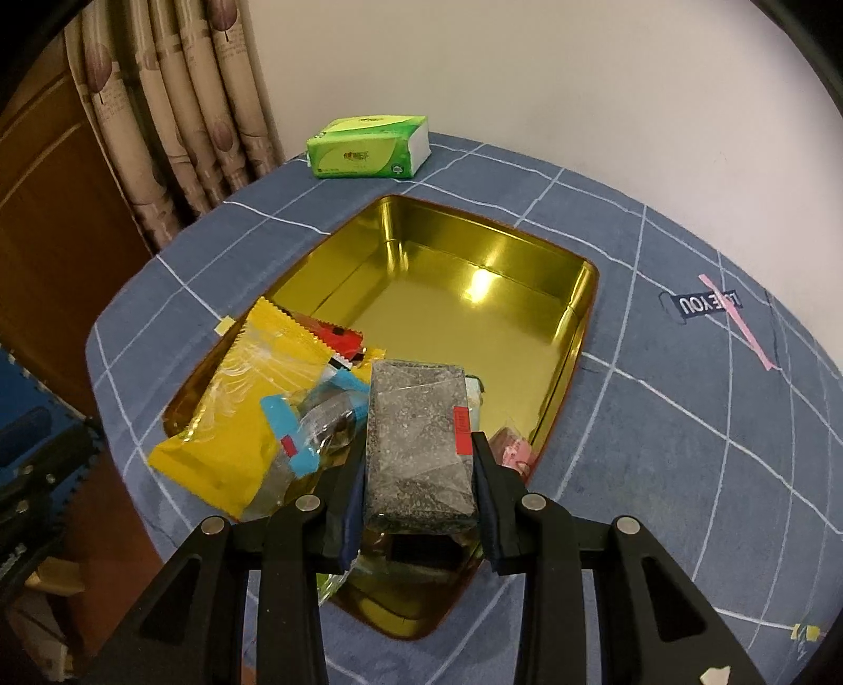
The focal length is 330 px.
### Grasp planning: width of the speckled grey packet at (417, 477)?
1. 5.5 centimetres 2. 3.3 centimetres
2. 3.3 centimetres

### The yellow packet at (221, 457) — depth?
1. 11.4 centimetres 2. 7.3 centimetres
1. 11.4 centimetres

